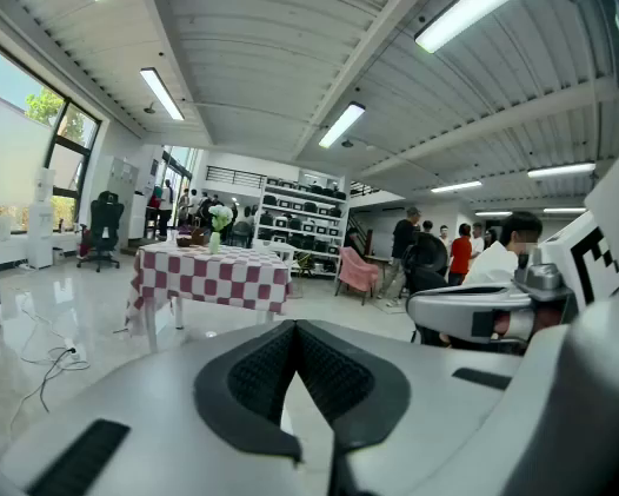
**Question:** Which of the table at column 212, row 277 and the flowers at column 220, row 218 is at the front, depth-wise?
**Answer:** the table

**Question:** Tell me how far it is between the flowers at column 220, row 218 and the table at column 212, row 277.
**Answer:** 0.34 m

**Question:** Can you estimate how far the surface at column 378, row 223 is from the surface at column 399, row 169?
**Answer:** 2.56 m

